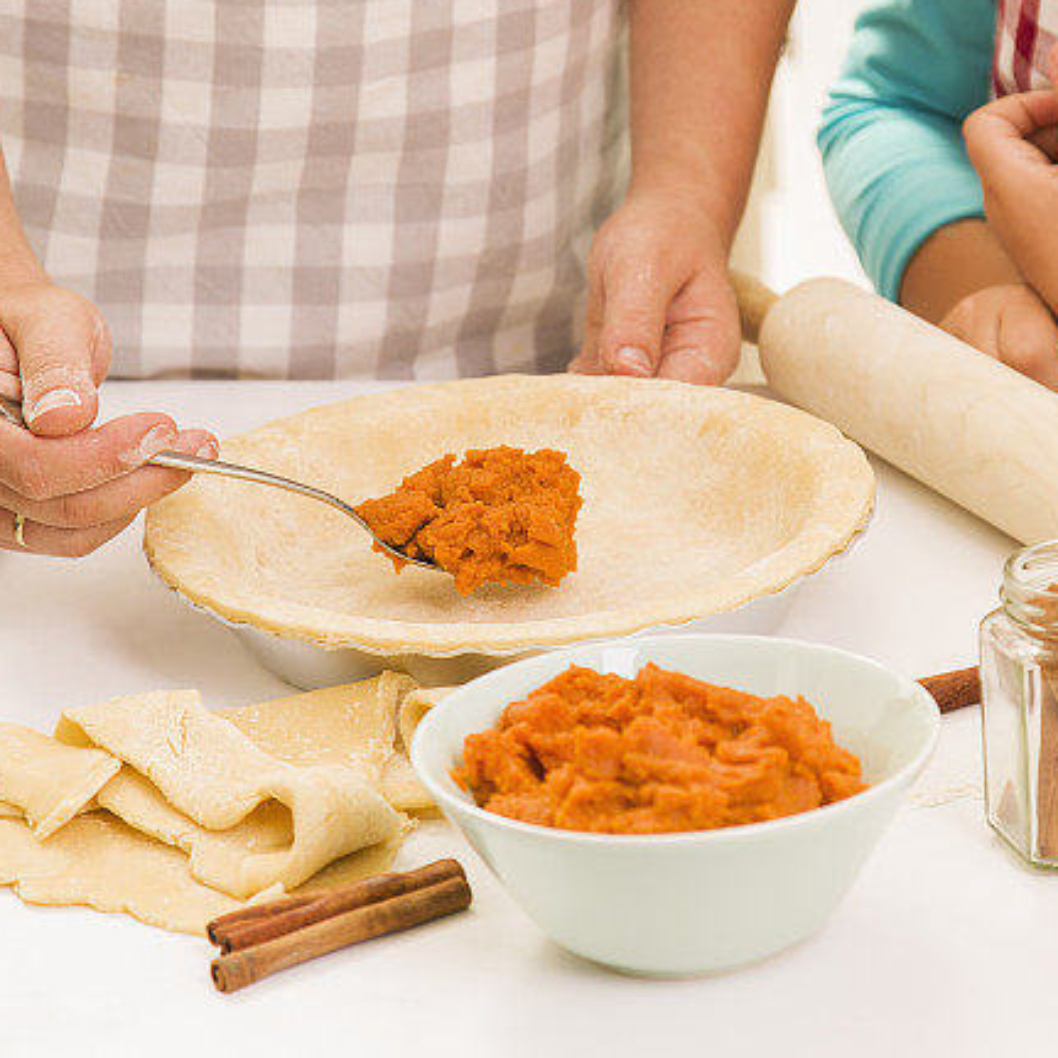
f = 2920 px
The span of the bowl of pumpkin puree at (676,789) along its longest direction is 13.6 centimetres.
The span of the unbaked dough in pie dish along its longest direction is 27.5 centimetres.
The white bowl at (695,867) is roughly 13.0 centimetres across.
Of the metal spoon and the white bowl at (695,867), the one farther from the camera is the metal spoon.
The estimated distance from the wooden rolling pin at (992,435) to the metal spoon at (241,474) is 28.8 centimetres.
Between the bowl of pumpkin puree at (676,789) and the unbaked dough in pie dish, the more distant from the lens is the unbaked dough in pie dish.
